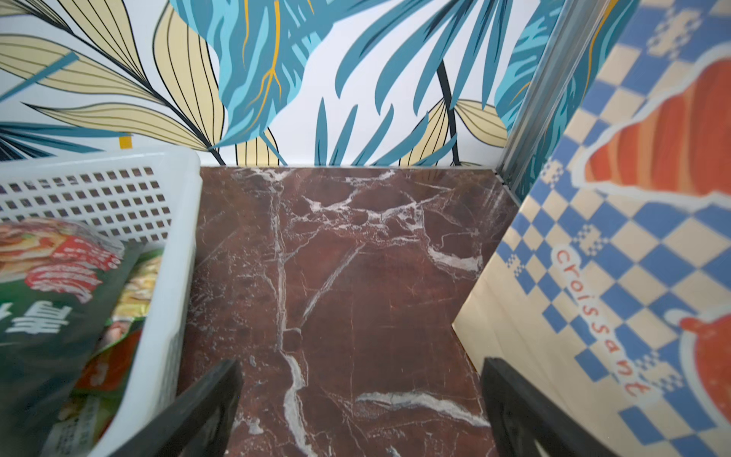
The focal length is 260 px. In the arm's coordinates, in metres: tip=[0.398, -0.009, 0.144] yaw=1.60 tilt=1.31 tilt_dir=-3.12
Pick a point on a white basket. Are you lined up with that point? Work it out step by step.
White basket: at (133, 194)
Where the gripper would land if lowered vertically: (353, 453)
Gap right in the image ≈ -0.234 m
Gap up in the image ≈ 0.179 m
Image right, in the arm's axes = (cos(yaw), sin(yaw)) = (cos(1.60), sin(1.60)) = (-0.029, 1.000)
Image up, in the arm's axes = (-sin(yaw), cos(yaw)) = (-1.000, -0.029)
Move = gap right × image right + gap up × image up = -0.234 × (-0.029, 1.000) + 0.179 × (-1.000, -0.029) = (-0.172, -0.239) m
Target = tip + move = (0.398, -0.009) + (-0.172, -0.239) = (0.226, -0.248) m
Length of the move = √((-0.172)² + (-0.239)²) = 0.294 m
Lined up (within 0.02 m)? 0.294 ≥ 0.02, so no
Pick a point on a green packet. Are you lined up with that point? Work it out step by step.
Green packet: at (64, 267)
Where the gripper would land if lowered vertically: (353, 453)
Gap right in the image ≈ -0.223 m
Gap up in the image ≈ 0.087 m
Image right, in the arm's axes = (cos(yaw), sin(yaw)) = (cos(1.60), sin(1.60)) = (-0.029, 1.000)
Image up, in the arm's axes = (-sin(yaw), cos(yaw)) = (-1.000, -0.029)
Move = gap right × image right + gap up × image up = -0.223 × (-0.029, 1.000) + 0.087 × (-1.000, -0.029) = (-0.081, -0.226) m
Target = tip + move = (0.398, -0.009) + (-0.081, -0.226) = (0.317, -0.235) m
Length of the move = √((-0.081)² + (-0.226)²) = 0.240 m
Lined up (within 0.02 m)? 0.240 ≥ 0.02, so no
